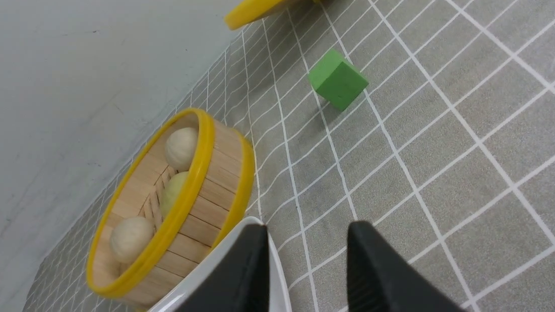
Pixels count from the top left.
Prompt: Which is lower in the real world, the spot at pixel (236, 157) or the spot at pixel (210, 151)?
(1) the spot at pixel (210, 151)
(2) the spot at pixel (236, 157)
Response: 2

